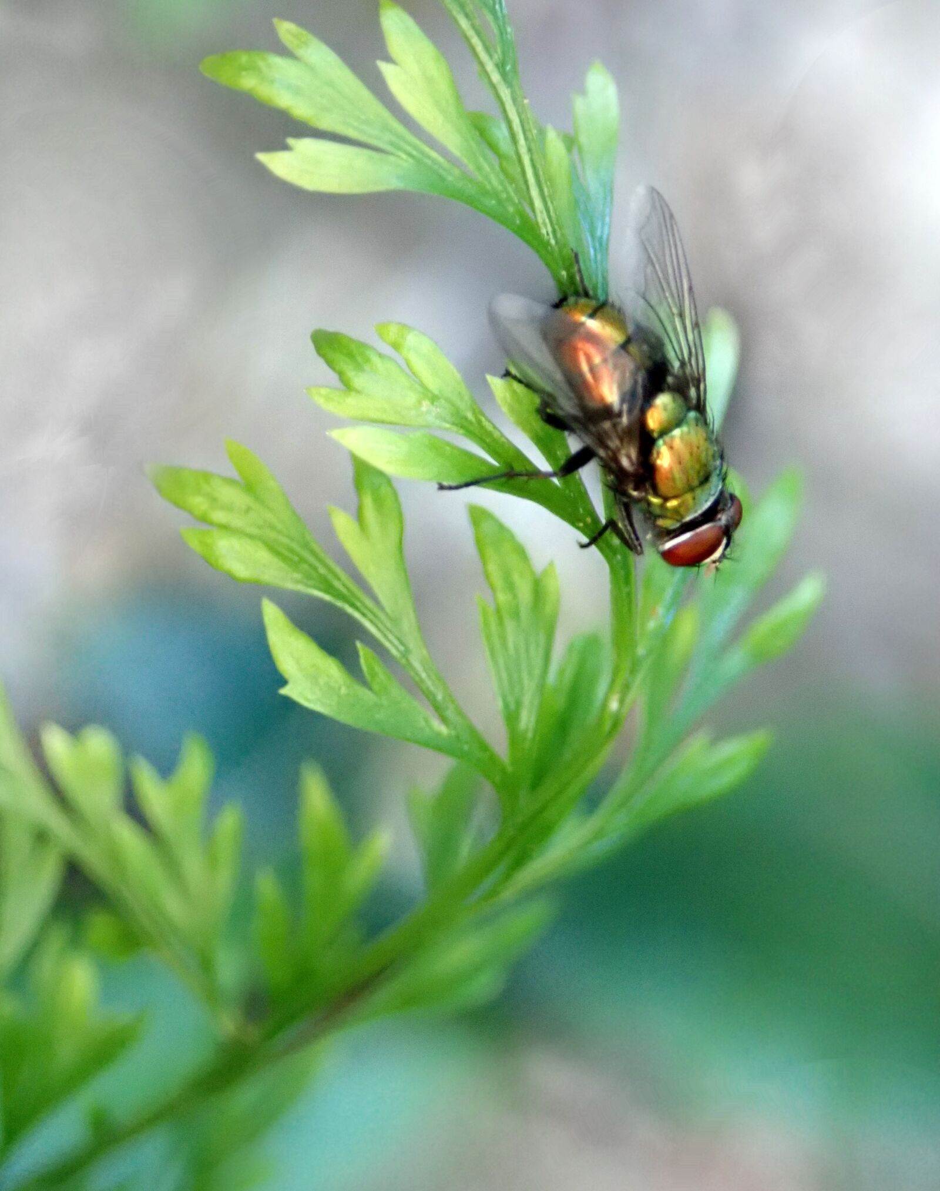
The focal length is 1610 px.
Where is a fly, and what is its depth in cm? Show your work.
Position in the image: (632, 394)
Endpoints: (635, 194), (682, 566)
Size in pixels = √((682 − 635)² + (566 − 194)²) = 375 px
Real size ≈ 1.1 cm
Distance = focal length × real size ÷ size in pixels = 1610 × 1.1 ÷ 375 = 4.7 cm
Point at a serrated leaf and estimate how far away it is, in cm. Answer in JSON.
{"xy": [515, 629], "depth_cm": 4.4}
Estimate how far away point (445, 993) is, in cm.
5.4
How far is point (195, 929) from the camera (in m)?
0.05
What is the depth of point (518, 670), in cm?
4.4
